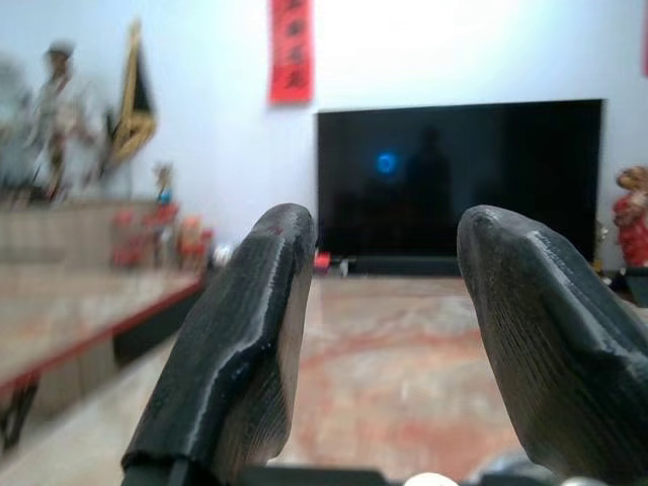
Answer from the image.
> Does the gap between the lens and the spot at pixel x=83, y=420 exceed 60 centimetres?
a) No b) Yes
a
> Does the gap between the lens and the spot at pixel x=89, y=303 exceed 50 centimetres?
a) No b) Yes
b
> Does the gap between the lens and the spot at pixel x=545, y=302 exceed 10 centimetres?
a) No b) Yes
a
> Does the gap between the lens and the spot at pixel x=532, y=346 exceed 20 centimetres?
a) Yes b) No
b
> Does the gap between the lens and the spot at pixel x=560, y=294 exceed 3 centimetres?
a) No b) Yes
b
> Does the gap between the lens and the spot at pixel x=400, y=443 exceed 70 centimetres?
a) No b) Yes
a
